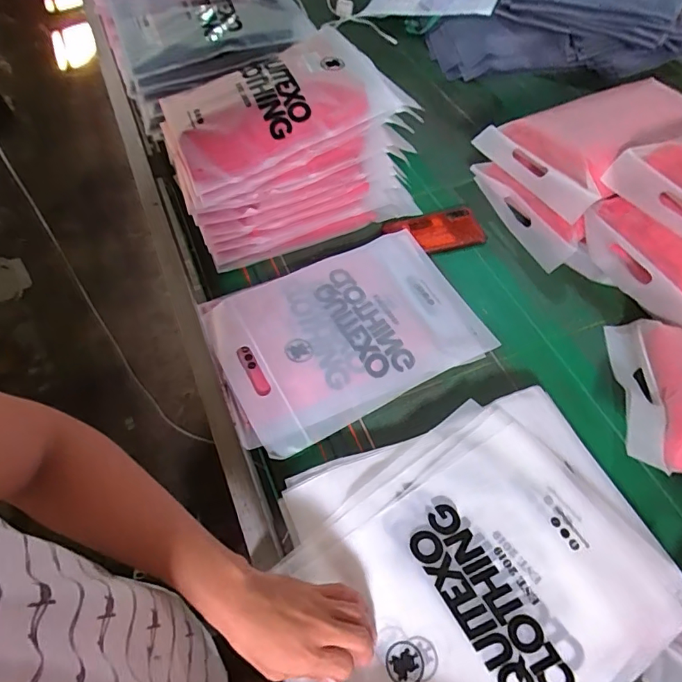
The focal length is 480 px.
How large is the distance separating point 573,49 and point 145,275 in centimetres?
159.9

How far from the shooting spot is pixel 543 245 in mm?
769

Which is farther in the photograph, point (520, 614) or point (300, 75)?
point (300, 75)

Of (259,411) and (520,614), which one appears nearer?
(520,614)

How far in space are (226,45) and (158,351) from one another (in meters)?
1.10

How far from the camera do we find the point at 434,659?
45.5 cm

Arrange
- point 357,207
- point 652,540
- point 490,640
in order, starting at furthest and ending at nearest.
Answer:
point 357,207, point 652,540, point 490,640

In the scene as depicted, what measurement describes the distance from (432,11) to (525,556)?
3.698 feet

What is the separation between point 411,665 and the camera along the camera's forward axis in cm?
45.4

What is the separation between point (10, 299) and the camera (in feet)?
5.89

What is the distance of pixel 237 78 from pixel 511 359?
59.5 centimetres

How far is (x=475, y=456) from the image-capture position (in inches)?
22.01

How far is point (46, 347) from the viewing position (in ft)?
5.55

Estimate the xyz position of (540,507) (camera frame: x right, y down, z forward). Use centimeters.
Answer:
(22.0, 18.3, 52.6)

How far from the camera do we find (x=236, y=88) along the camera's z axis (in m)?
0.70

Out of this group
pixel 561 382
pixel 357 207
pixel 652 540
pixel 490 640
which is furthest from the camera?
pixel 357 207

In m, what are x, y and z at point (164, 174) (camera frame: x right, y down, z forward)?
(-0.332, -0.313, 0.896)

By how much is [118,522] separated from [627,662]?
491 millimetres

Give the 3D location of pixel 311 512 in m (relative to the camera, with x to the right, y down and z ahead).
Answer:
(-0.033, 0.192, 0.533)

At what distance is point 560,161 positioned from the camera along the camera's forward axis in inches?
27.51

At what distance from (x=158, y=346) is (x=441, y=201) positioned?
1.15m

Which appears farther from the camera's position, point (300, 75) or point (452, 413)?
point (300, 75)

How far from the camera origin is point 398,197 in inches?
30.39
